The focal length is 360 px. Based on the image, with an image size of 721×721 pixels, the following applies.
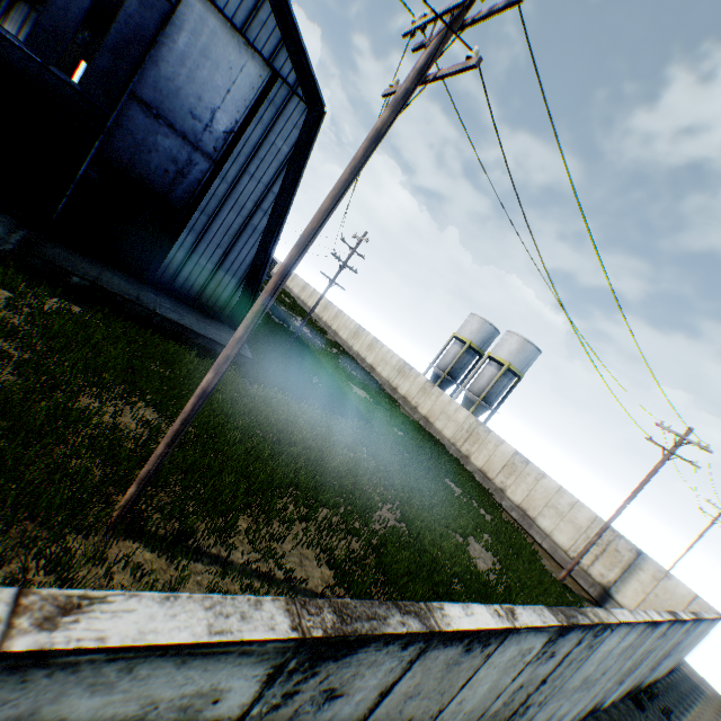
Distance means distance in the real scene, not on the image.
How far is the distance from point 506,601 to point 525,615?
34.2 feet

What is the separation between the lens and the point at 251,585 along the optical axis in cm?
660

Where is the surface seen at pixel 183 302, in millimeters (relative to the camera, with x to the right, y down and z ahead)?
(-8367, -2736, 17000)

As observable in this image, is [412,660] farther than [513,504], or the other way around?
[513,504]

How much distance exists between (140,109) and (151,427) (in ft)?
41.9

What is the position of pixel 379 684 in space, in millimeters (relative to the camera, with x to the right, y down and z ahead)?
(129, 2248, 2502)

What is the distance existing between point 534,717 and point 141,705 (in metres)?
7.14

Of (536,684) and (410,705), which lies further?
(536,684)

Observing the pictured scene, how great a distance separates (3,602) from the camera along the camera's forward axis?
121cm

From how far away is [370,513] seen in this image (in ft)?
39.9

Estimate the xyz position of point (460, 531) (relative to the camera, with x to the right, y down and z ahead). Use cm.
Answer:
(415, 711, 1502)

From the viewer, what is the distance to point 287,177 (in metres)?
17.0

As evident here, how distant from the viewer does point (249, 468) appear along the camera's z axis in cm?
941

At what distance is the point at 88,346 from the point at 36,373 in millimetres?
2443

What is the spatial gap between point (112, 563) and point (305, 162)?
1673 cm

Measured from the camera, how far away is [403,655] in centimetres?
247

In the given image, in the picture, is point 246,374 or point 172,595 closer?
point 172,595

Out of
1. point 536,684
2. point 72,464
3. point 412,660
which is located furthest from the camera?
point 72,464

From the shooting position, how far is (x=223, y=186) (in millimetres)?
16016

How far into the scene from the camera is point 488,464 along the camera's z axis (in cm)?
2686

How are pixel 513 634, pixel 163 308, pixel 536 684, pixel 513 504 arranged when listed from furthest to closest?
pixel 513 504, pixel 163 308, pixel 536 684, pixel 513 634

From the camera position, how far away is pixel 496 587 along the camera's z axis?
1216 cm

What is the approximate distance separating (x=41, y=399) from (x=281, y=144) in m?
14.2
